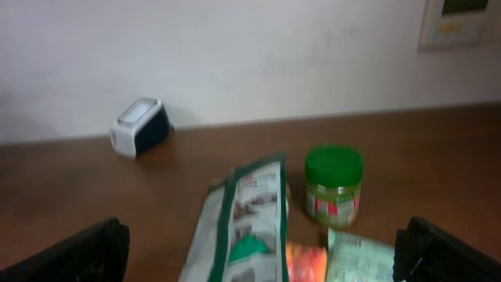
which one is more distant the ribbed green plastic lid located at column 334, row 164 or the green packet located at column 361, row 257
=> ribbed green plastic lid
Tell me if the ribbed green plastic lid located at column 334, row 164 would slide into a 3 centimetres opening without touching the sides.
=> No
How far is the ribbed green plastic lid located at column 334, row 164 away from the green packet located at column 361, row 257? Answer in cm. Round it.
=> 10
